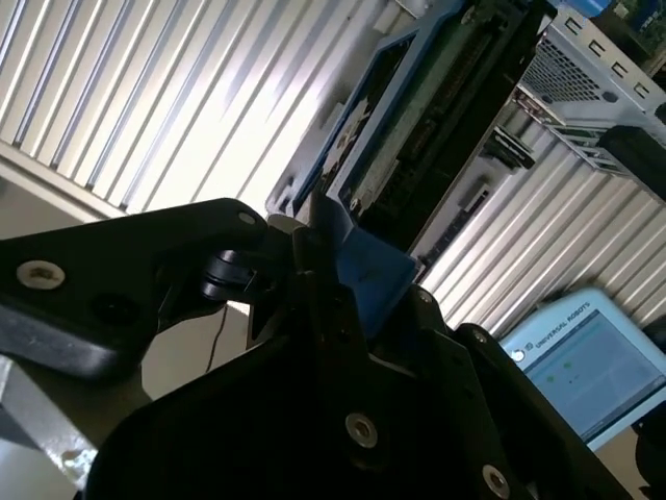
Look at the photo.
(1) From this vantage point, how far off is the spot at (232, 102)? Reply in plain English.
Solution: I'd say 16.6 inches.
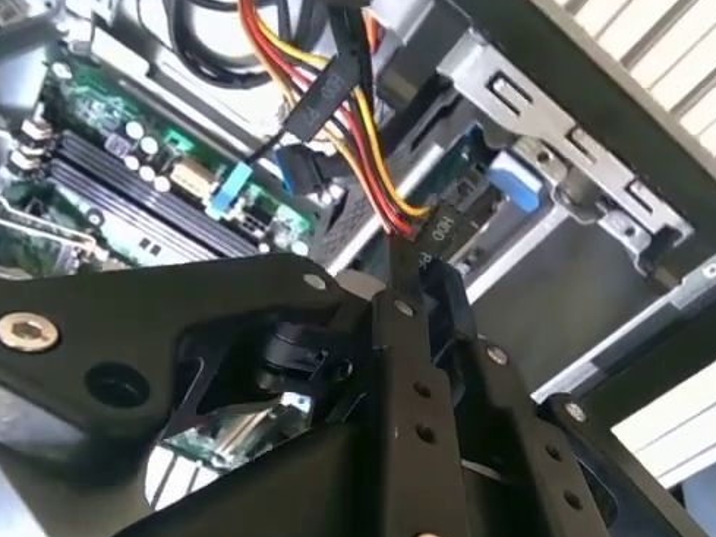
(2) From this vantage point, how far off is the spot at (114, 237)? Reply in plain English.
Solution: I'd say 14.1 inches.
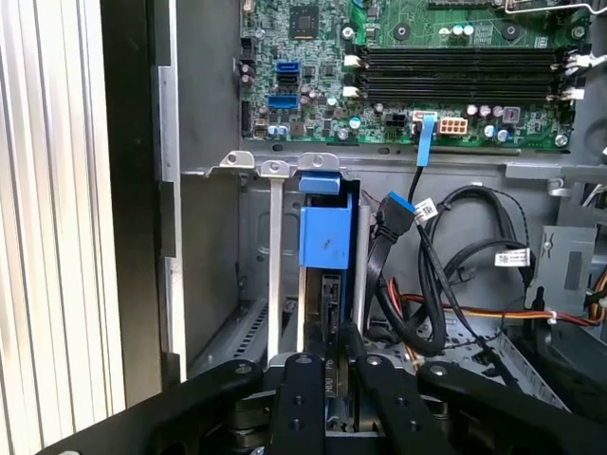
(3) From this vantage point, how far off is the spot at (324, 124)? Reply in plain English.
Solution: I'd say 11.4 inches.
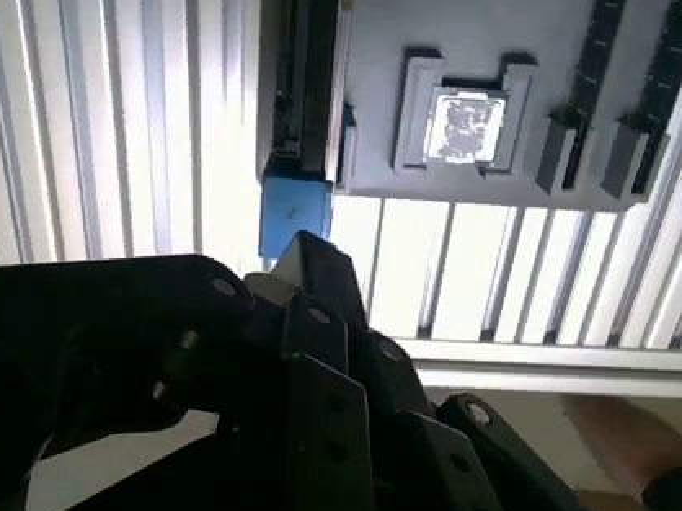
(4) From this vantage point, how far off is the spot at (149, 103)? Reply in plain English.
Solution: I'd say 12.9 inches.
